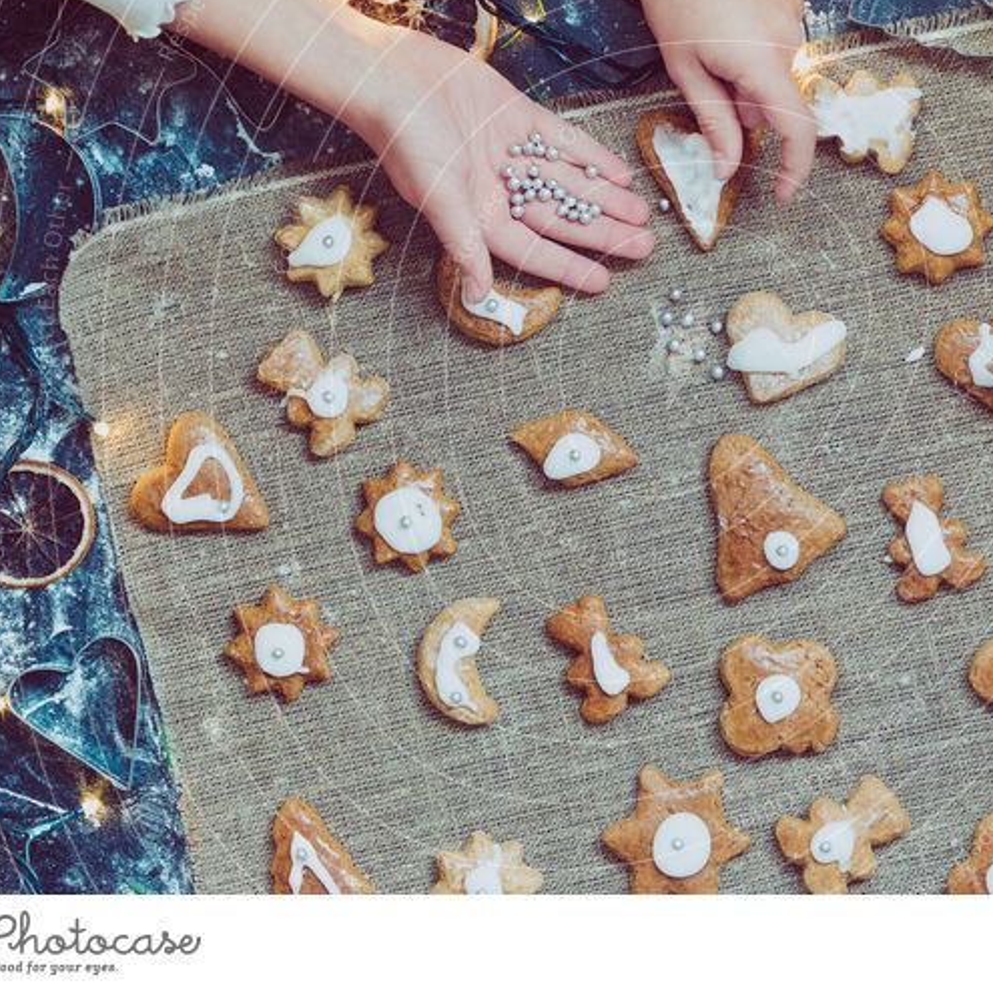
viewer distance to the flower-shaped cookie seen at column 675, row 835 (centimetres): 84.5
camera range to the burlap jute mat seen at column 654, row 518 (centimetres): 86.1
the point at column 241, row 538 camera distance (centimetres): 86.5
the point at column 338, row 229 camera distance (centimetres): 85.1
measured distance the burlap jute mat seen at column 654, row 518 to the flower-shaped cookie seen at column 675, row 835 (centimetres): 13.0
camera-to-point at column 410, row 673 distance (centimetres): 86.2
